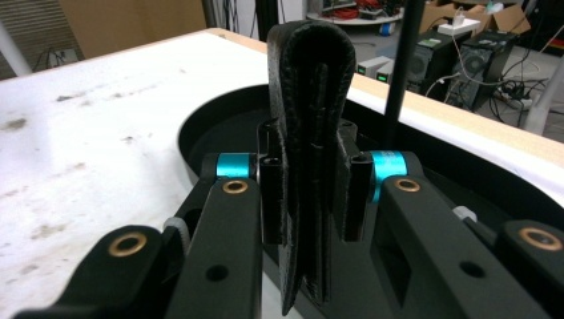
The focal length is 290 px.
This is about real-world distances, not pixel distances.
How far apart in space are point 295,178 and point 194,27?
1.974 meters

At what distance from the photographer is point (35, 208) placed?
0.225 m

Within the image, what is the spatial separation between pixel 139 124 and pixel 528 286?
338 millimetres

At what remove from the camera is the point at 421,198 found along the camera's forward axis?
0.229 feet

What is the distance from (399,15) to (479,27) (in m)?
1.322

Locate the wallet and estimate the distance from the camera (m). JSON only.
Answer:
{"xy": [309, 133], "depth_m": 0.091}

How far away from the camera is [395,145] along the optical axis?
0.238m

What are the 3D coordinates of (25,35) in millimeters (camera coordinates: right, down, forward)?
(-2065, -1002, 2322)

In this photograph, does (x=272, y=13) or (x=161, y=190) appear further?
(x=272, y=13)

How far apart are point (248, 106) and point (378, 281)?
8.46 inches

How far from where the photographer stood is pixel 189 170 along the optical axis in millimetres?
212

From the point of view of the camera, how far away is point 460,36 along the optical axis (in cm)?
140.8

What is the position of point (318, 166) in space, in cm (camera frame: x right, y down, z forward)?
(1.2, 0.2, 9.1)

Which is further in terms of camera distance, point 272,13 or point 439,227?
point 272,13

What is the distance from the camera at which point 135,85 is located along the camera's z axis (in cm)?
40.3

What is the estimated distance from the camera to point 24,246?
0.196m

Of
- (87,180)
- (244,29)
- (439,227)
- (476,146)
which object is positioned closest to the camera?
(439,227)

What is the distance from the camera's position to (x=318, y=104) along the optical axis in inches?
3.39
